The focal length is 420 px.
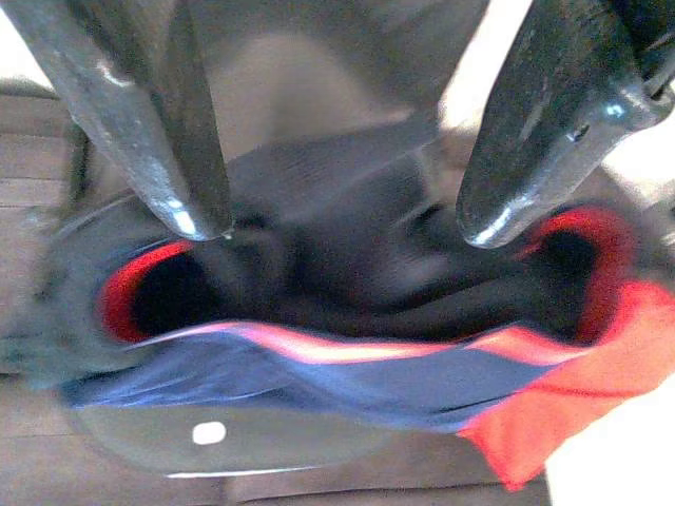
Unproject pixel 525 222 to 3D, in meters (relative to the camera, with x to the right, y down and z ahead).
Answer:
(0.039, -0.007, 0.087)

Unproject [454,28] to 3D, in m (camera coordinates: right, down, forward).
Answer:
(0.110, -0.216, 0.402)

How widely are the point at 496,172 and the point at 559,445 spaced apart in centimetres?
96.7

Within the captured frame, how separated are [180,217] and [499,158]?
6.4cm

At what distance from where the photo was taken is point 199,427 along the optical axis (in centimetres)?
40.8

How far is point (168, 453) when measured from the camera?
0.407m

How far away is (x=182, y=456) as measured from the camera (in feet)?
1.354

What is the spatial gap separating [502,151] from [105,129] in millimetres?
68

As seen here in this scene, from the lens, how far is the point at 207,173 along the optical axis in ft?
0.287

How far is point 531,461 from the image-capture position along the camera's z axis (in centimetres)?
87.0

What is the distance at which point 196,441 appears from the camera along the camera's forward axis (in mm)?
412

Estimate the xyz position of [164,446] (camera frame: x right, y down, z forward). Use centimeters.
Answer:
(-16.9, 18.5, 40.4)

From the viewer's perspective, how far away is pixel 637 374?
0.758m

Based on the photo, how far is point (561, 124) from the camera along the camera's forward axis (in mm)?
63

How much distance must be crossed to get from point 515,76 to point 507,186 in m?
0.019

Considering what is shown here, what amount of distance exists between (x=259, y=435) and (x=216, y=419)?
49mm

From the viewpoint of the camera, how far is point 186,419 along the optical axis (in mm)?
403
